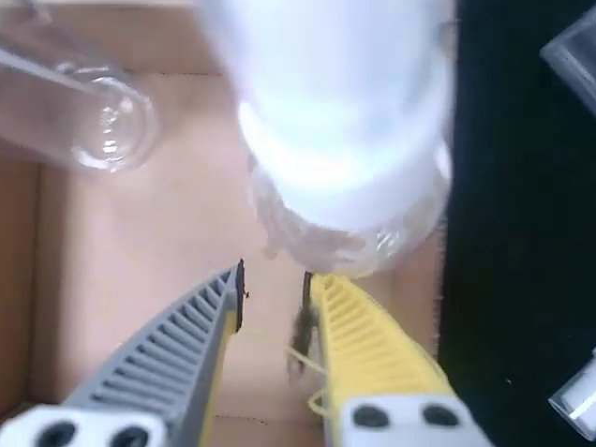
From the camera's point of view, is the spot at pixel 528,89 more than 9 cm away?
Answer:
yes
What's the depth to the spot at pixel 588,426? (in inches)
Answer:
The spot at pixel 588,426 sits about 6.3 in away.
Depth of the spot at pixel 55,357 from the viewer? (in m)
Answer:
The camera is 0.180 m from the spot at pixel 55,357.
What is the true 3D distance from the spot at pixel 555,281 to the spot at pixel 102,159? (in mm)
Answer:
That's roughly 187 mm.
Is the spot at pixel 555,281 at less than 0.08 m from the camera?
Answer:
no
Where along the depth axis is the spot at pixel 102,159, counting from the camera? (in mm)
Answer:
I'd estimate 179 mm.
